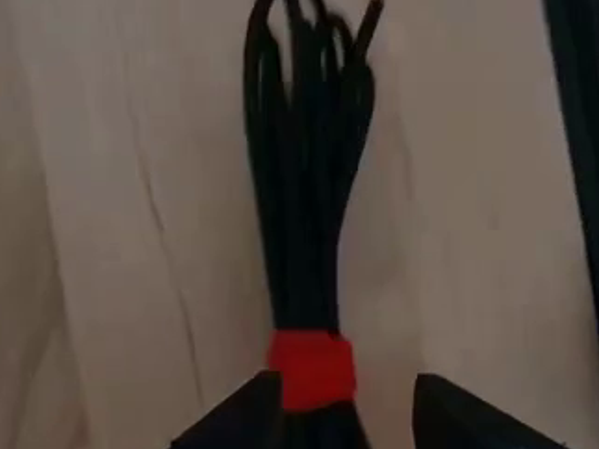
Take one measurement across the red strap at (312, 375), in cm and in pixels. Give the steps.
Real span ≈ 1.9 cm
Opposite edges: (312, 331), (312, 409)
Span in pixels = 409 - 331 = 78 px
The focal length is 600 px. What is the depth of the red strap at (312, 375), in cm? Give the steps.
Distance from the camera = focal length × real span / span in pixels = 600 × 1.9 / 78 = 14.6 cm
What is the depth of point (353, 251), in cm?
16.9
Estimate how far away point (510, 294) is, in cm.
17.8
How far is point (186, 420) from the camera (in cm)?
15.8
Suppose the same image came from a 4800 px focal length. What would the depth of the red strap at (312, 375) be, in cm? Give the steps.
Distance from the camera = focal length × real span / span in pixels = 4800 × 1.9 / 78 = 116.9 cm
